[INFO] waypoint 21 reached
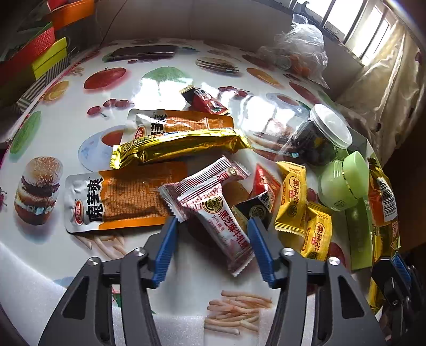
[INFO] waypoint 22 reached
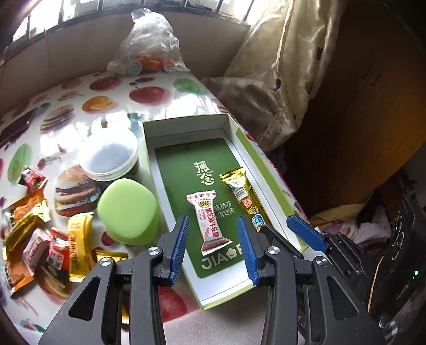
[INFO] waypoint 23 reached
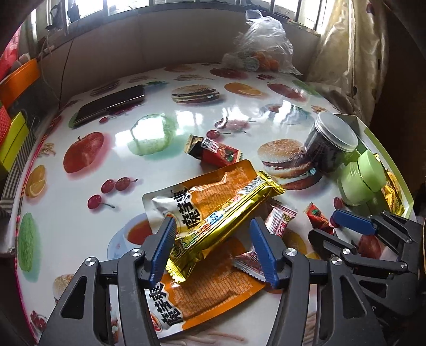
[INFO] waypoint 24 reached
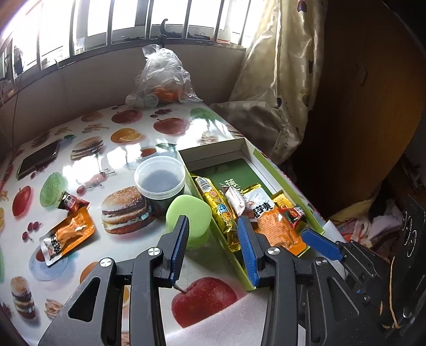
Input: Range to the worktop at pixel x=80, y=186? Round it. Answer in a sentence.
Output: That's 23 centimetres.
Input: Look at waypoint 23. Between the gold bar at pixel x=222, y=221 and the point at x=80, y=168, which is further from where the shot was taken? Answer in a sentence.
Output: The point at x=80, y=168 is farther.
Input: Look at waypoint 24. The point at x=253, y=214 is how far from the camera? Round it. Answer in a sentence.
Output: The point at x=253, y=214 sits about 22 centimetres away.
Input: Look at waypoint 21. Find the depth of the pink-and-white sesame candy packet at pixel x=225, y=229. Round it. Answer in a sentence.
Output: The depth is 11 centimetres.
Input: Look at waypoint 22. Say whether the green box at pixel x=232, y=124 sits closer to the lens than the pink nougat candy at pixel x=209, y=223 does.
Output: no
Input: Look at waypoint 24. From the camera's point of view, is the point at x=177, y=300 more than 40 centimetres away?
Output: no
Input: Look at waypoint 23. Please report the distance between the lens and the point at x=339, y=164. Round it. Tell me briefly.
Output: Somewhere near 18 centimetres.
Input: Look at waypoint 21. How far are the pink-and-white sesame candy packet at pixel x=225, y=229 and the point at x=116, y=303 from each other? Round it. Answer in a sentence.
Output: They're about 11 centimetres apart.
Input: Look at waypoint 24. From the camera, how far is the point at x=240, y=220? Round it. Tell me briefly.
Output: Maybe 11 centimetres.
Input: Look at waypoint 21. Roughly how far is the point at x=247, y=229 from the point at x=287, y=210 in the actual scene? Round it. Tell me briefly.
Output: Looks like 4 centimetres.
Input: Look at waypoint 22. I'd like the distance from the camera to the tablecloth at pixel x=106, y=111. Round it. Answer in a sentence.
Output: I'd say 25 centimetres.
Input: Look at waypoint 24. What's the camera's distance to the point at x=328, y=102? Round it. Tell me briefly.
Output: Depth: 58 centimetres.
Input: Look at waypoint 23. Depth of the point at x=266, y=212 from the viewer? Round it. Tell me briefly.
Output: 15 centimetres, roughly.
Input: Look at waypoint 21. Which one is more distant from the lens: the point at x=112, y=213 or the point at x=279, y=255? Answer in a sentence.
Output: I'd go with the point at x=112, y=213.
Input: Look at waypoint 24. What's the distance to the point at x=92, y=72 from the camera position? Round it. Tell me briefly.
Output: Somewhere near 34 centimetres.
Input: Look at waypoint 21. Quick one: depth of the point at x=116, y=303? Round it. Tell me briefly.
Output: Somewhere near 8 centimetres.
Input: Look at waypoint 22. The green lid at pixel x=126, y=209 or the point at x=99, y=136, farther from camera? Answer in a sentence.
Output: The point at x=99, y=136 is further away.
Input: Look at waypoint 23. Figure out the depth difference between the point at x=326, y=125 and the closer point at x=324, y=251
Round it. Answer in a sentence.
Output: The gap is 5 centimetres.
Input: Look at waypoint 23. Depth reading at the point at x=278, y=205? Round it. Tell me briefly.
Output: Maybe 15 centimetres.
